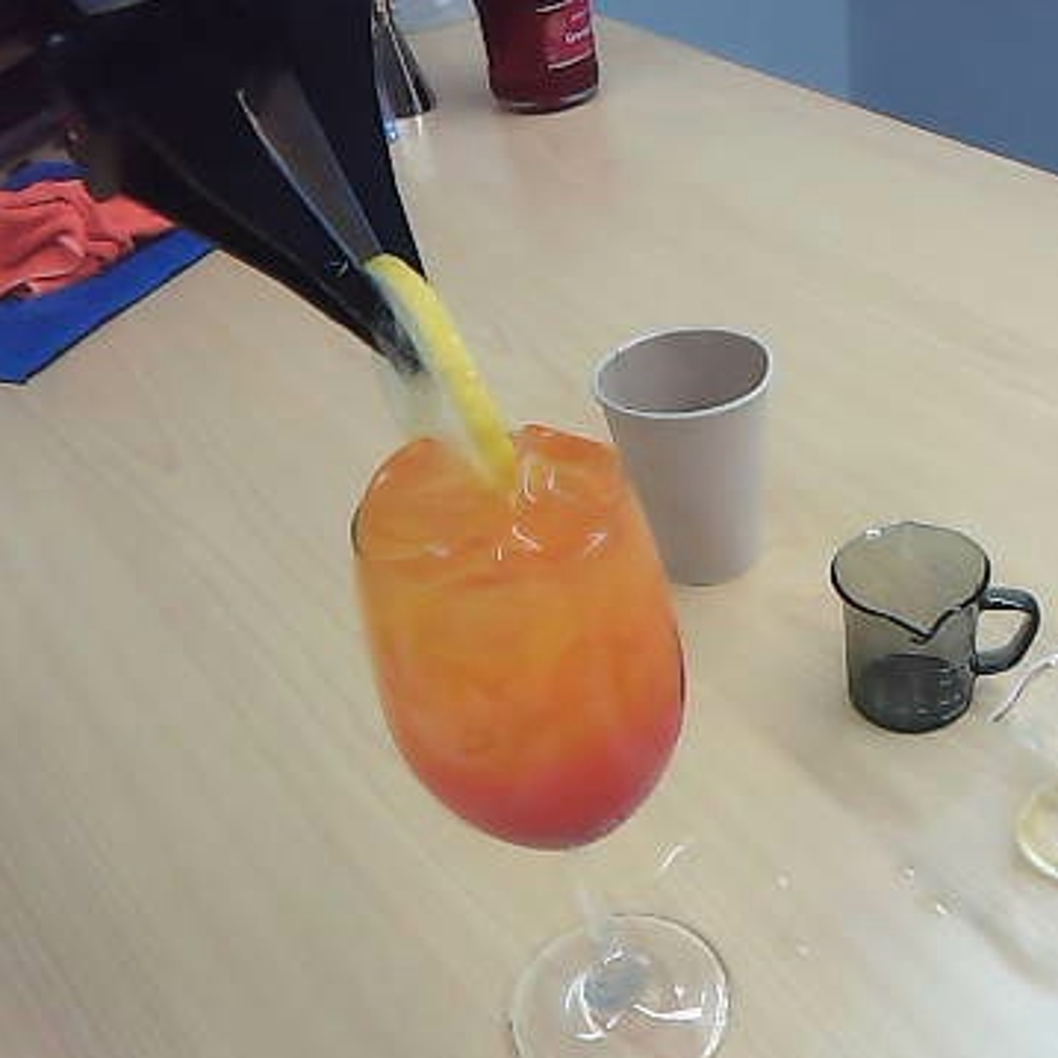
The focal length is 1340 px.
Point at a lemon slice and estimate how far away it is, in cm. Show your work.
Location: (417, 305)
Edges: (386, 253), (514, 478)
Apparent size = sqrt((514 - 386)**2 + (478 - 253)**2) = 259 px
Real size ~ 6.1 cm
Depth = focal length * real size / apparent size = 1340 * 6.1 / 259 = 31.6 cm
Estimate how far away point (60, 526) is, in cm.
69.6
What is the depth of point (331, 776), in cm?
54.0
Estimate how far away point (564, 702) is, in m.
0.303
